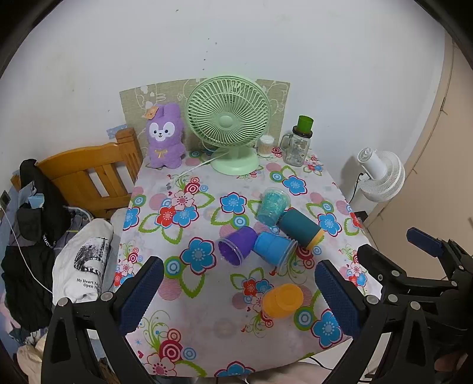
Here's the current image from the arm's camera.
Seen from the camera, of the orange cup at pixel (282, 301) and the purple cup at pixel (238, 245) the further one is the purple cup.
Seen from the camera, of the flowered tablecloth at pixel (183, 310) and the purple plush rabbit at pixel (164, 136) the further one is the purple plush rabbit.
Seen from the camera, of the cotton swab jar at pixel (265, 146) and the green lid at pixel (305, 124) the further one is the cotton swab jar.
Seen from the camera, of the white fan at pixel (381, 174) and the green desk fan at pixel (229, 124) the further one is the white fan.
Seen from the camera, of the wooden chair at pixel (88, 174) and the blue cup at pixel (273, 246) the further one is the wooden chair.
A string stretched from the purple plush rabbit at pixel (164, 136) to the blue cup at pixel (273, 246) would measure 46.8 cm.
